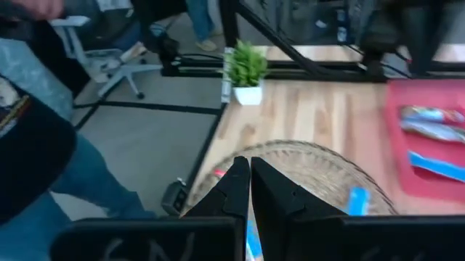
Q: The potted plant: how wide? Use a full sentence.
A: In reality, the potted plant is 3.8 inches wide.
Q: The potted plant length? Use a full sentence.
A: The physical length of the potted plant comes to roughly 6.2 inches.
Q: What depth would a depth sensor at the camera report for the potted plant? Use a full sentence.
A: The potted plant is at a depth of 21.6 inches.
